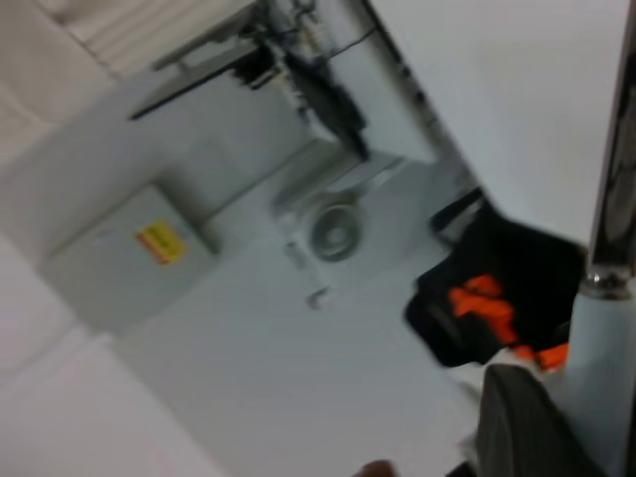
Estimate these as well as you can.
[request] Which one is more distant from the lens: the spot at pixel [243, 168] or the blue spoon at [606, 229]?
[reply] the spot at pixel [243, 168]
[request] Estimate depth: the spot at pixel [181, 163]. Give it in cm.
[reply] around 286 cm
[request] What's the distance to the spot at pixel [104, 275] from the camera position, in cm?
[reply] around 291 cm
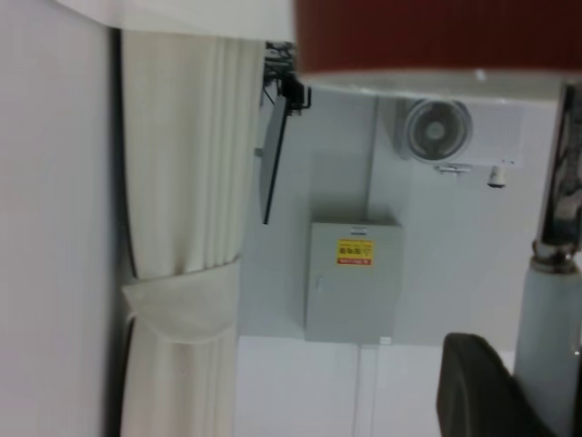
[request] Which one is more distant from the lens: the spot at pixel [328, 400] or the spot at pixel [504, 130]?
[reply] the spot at pixel [328, 400]
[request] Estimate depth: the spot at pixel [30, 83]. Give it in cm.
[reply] around 47 cm
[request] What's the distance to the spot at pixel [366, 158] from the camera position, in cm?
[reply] around 292 cm
